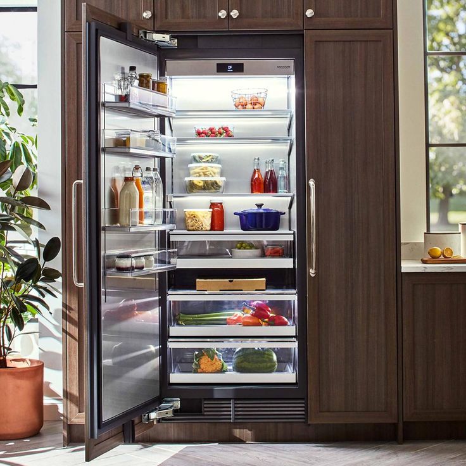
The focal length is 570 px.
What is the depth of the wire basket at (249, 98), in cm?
328.3
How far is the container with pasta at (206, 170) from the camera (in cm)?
331.6
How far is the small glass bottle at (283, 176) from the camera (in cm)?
339.5
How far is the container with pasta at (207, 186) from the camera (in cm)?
329.9
